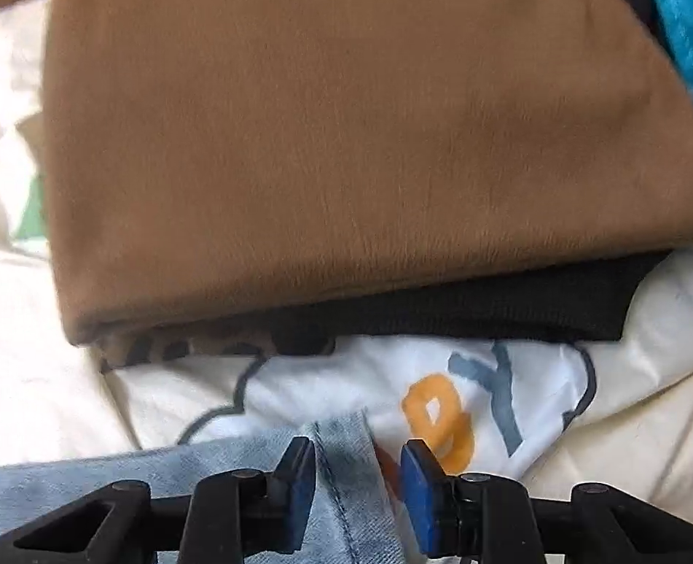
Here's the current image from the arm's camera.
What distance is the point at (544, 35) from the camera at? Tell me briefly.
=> The camera is 20 centimeters from the point at (544, 35).
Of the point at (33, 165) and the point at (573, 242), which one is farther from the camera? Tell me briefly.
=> It would be the point at (33, 165).
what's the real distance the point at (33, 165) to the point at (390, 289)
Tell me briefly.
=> Best guess: 20 centimeters.
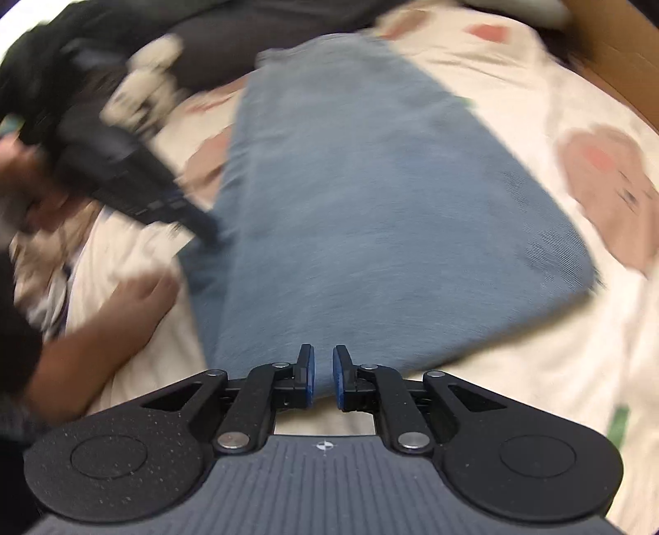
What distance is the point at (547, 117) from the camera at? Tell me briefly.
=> The camera is 27 centimeters from the point at (547, 117).
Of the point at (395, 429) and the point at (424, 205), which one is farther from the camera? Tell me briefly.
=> It would be the point at (424, 205).
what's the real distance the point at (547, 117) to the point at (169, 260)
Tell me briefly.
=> Best guess: 48 centimeters.
